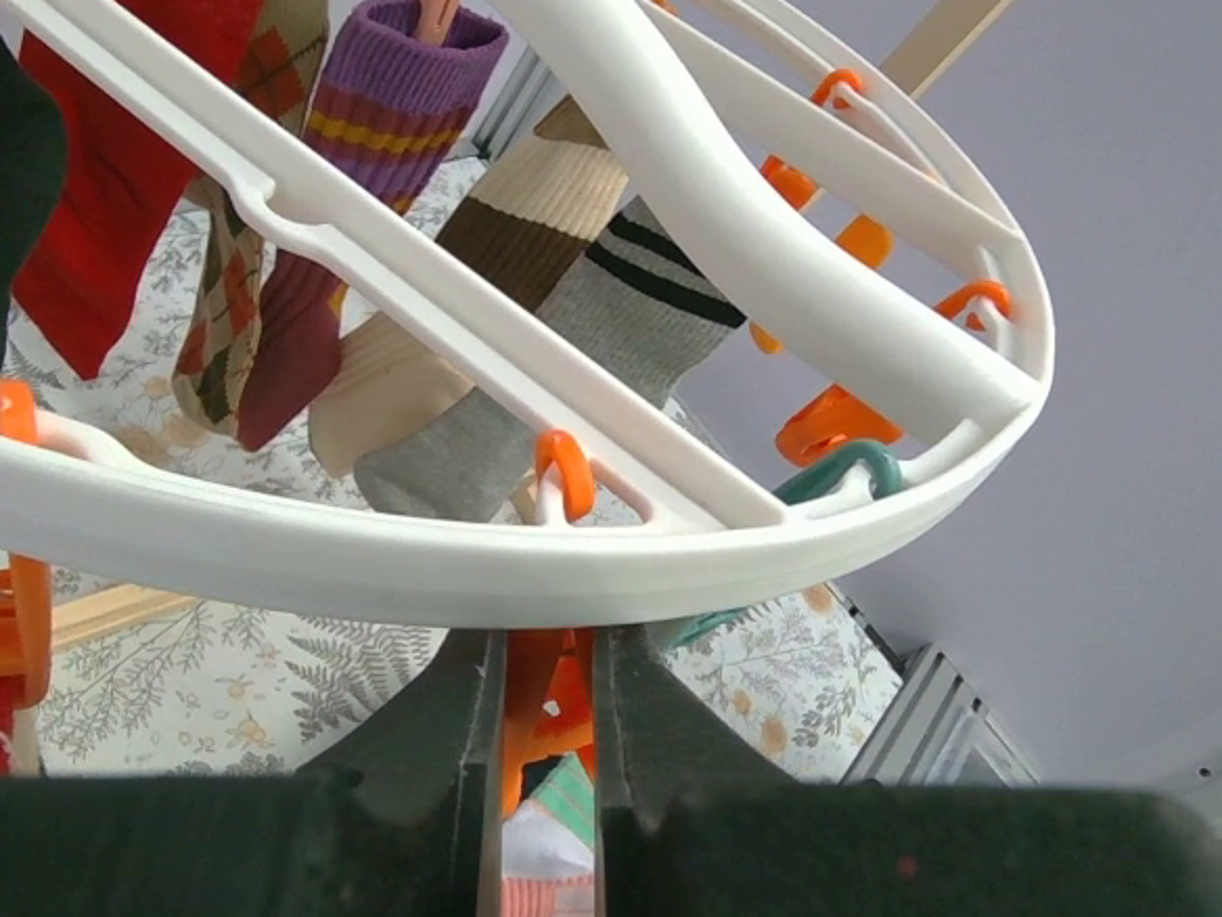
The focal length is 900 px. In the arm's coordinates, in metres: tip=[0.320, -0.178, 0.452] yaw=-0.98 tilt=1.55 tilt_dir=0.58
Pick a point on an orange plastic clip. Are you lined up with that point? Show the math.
Orange plastic clip: at (534, 737)
Where the gripper would land if lowered straight down: (556, 598)
Gap right in the picture ≈ -0.004 m
Gap up in the picture ≈ -0.025 m
Picture right, in the arm's axes = (cos(yaw), sin(yaw)) = (cos(-0.98), sin(-0.98)) = (0.557, -0.830)
Picture up, in the arm's axes = (-sin(yaw), cos(yaw)) = (0.830, 0.557)
Move = gap right * picture right + gap up * picture up = -0.004 * (0.557, -0.830) + (-0.025) * (0.830, 0.557) = (-0.023, -0.011) m
Goal = tip + move = (0.320, -0.178) + (-0.023, -0.011) = (0.297, -0.189) m
Distance to move = sqrt((-0.023)^2 + (-0.011)^2) = 0.025 m
Lined up (within 0.02 m)? 0.025 >= 0.02, so no
